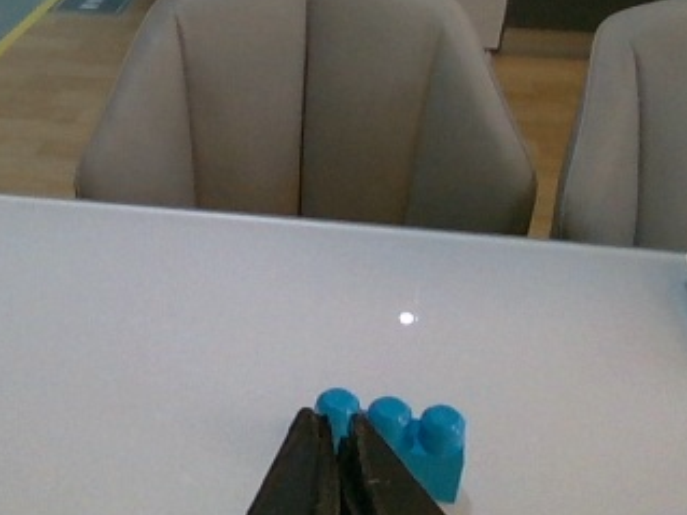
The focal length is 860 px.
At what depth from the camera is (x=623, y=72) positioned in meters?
0.898

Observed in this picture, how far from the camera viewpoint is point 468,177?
90.2 centimetres

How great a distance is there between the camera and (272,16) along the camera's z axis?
0.906 metres

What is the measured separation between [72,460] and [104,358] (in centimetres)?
10.4

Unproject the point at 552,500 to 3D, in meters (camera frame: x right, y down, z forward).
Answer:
(0.130, 0.153, 0.556)

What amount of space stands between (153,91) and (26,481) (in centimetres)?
47.9

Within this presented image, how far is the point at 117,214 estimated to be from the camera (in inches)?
32.05

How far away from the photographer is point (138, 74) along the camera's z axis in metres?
0.889

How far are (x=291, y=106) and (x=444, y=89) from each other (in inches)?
6.47

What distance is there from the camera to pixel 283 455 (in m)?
0.088

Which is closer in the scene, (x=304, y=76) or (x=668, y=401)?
(x=668, y=401)

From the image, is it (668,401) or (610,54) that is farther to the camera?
(610,54)

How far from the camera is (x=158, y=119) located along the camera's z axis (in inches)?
35.14

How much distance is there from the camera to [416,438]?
0.521 m

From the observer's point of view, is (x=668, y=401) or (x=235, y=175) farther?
(x=235, y=175)

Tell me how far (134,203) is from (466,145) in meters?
0.346

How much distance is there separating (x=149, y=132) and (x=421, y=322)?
14.49 inches

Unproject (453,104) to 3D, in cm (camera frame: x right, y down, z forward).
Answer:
(11.0, -15.6, 89.7)

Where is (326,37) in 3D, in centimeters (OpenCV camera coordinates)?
(-2.0, -23.1, 91.0)

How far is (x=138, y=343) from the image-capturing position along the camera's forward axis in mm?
655

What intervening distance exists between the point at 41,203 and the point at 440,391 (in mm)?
435
